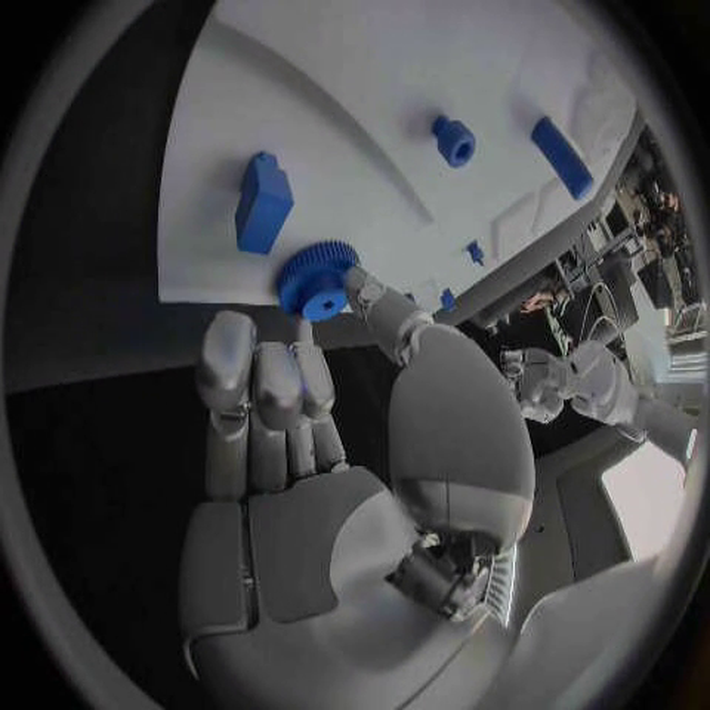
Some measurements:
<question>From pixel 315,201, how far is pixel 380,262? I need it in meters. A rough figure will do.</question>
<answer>Just about 0.08 meters.</answer>
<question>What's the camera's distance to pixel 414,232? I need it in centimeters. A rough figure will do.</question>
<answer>It's 14 centimeters away.</answer>
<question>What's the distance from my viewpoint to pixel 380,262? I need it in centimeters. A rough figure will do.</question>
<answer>The camera is 15 centimeters from pixel 380,262.</answer>
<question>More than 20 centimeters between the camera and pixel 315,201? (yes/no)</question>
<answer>no</answer>
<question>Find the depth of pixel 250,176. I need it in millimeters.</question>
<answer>About 55 millimeters.</answer>
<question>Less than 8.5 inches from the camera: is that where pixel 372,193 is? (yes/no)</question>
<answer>yes</answer>
